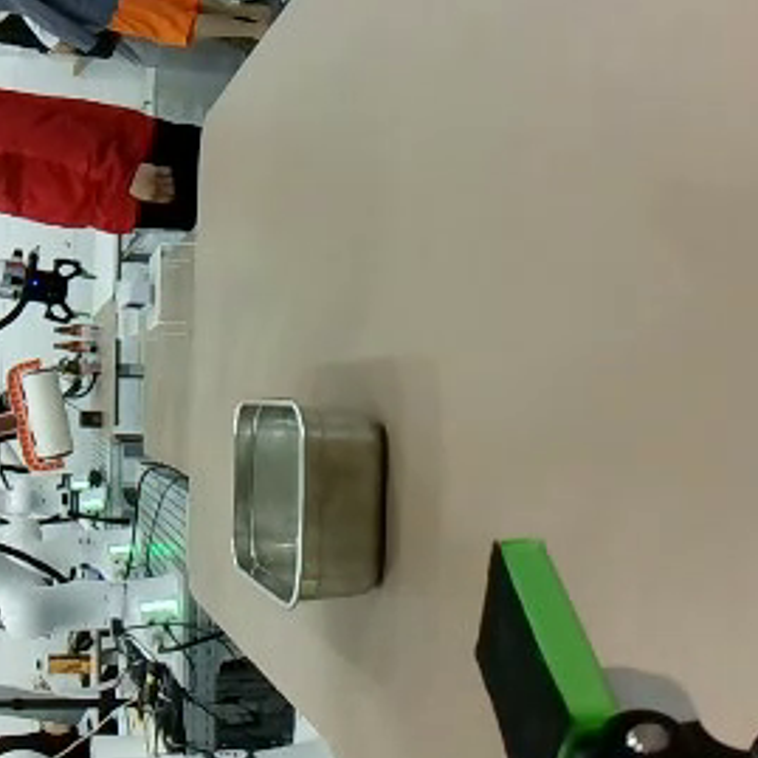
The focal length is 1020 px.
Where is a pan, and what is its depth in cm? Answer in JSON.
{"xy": [308, 500], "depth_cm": 57.4}
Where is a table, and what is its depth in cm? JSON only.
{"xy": [739, 116], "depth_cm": 30.7}
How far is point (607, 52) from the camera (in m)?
0.389
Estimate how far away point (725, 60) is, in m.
0.314
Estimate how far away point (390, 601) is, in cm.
58.4
